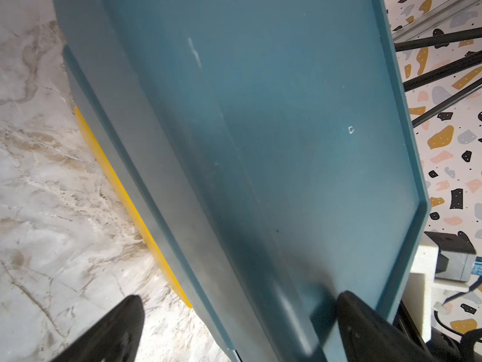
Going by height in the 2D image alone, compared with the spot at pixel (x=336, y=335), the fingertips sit higher.
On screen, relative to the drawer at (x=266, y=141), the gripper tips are lower.
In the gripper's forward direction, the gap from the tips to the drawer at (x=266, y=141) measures 0.4 inches.
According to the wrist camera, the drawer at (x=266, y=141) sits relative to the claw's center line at 2.7 inches up.
